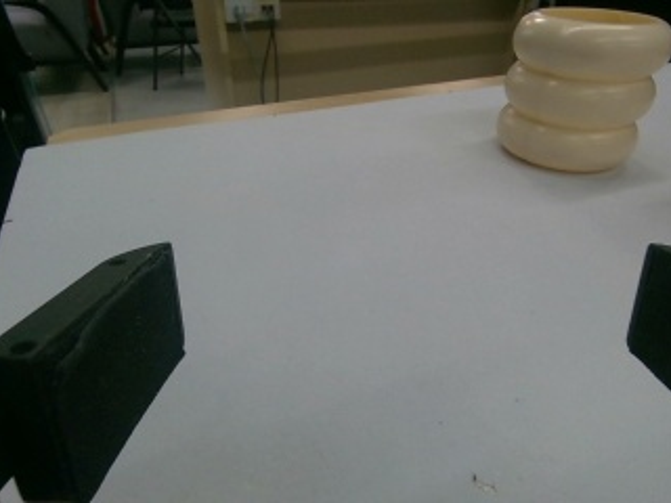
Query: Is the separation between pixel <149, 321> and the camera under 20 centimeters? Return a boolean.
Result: true
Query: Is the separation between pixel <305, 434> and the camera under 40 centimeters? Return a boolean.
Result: true
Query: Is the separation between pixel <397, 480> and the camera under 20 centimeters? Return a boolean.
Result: true
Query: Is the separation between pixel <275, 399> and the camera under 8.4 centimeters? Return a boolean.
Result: false
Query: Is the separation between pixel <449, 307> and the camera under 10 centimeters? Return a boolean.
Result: false
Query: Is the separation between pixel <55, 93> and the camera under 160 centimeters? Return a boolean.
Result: false
